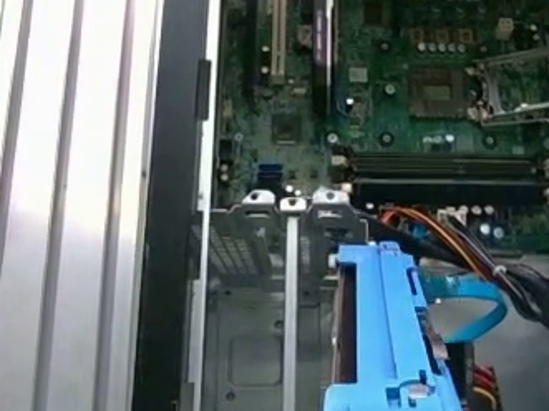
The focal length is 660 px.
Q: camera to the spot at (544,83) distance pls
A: about 47.6 centimetres
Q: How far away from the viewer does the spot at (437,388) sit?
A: about 12.8 centimetres
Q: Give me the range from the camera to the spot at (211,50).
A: about 32.8 centimetres
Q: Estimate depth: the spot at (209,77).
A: about 32.2 centimetres
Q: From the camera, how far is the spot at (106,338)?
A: about 45.8 centimetres
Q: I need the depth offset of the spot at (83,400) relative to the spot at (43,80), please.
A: about -7.8 centimetres
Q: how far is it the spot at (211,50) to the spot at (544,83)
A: about 27.5 centimetres
